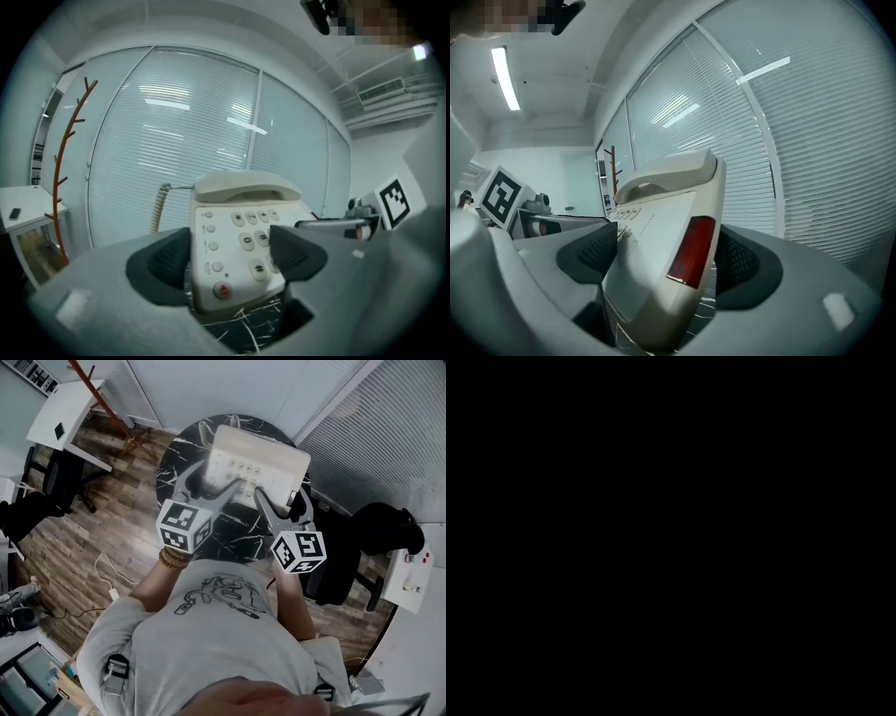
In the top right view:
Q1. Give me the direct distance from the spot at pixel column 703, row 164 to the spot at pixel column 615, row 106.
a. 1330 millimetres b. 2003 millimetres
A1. b.

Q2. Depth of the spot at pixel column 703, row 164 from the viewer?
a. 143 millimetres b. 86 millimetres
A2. b.

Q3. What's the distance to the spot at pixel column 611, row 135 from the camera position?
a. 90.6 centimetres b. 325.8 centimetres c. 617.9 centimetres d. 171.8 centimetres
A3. d.

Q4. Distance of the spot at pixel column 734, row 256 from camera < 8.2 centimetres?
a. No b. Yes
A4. b.

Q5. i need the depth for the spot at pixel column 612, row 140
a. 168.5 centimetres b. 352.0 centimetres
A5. a.

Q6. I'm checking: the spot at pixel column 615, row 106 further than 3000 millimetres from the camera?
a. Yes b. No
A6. b.

